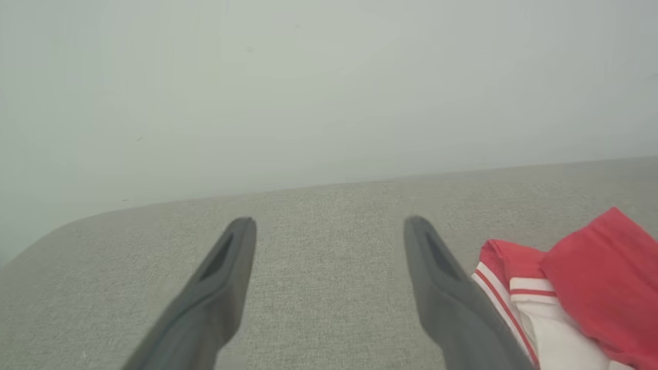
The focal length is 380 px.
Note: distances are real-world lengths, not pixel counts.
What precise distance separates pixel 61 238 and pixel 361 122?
0.449 metres

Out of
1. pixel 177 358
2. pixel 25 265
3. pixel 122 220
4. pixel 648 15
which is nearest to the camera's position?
pixel 177 358

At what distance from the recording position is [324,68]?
0.588 meters

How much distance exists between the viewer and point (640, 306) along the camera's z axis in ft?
0.606

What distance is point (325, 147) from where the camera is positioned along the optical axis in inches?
25.29

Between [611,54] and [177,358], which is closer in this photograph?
[177,358]

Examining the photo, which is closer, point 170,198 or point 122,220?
point 122,220

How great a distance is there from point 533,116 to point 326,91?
0.349 metres

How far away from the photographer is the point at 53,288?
14.01 inches

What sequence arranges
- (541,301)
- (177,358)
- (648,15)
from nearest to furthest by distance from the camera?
(177,358) < (541,301) < (648,15)

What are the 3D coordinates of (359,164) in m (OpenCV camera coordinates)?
(0.054, -0.036, 0.654)

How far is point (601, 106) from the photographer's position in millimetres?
609

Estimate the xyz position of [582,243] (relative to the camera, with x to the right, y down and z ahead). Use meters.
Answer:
(0.154, 0.035, 0.217)

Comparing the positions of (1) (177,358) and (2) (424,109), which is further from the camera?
(2) (424,109)

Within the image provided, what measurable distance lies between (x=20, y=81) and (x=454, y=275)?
75.8 centimetres

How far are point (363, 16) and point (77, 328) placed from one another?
51.1cm

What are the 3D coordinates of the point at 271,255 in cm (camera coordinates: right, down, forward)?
(-5.2, 6.6, 34.7)

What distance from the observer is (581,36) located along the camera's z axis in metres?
0.564

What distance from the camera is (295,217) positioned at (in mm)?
418

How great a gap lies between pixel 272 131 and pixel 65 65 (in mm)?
332

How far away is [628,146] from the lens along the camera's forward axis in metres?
0.638

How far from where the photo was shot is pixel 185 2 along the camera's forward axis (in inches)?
21.80

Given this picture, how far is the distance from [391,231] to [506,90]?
0.385 metres
